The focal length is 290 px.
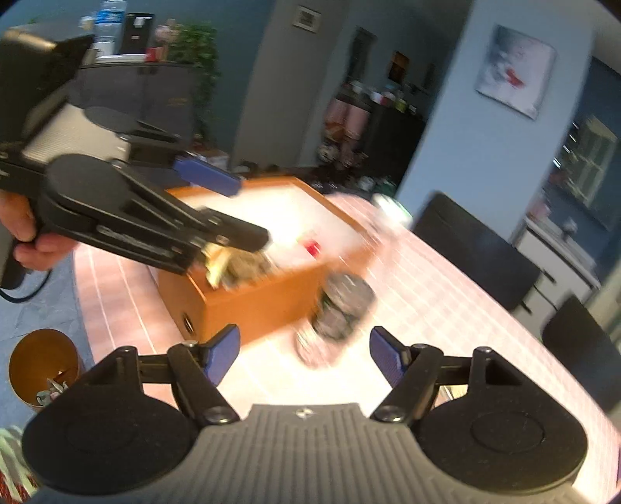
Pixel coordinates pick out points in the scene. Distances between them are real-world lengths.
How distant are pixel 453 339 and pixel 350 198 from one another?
504 mm

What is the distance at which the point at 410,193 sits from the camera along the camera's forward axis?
6.664 feet

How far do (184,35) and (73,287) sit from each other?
1501 millimetres

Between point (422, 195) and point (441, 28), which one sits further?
point (441, 28)

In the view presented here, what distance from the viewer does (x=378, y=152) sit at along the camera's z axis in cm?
300.7

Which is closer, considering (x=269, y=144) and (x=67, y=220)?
(x=67, y=220)

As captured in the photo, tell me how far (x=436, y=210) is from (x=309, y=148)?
225.5 centimetres

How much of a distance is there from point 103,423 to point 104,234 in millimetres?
77

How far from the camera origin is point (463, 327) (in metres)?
0.509

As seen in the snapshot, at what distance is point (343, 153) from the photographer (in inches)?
110.83

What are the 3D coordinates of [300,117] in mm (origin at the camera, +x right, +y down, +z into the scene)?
(-42, -1335, 2447)

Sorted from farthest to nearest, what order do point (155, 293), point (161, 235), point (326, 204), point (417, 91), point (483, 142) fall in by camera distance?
point (417, 91) → point (483, 142) → point (326, 204) → point (155, 293) → point (161, 235)

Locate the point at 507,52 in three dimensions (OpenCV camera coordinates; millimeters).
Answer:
(1286, -1340, 1142)

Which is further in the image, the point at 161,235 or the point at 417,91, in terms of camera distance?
the point at 417,91

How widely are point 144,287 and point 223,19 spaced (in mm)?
2029

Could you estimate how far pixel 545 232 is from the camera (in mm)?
1443

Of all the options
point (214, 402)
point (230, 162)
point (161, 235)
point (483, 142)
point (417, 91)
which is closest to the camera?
point (214, 402)

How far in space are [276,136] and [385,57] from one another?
159.5 cm

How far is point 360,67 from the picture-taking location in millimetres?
2440

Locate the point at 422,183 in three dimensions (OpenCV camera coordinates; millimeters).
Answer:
(842, -570, 1933)

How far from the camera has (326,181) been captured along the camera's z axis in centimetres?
269.9

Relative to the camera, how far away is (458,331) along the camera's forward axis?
19.55 inches

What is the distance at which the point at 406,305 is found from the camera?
514mm
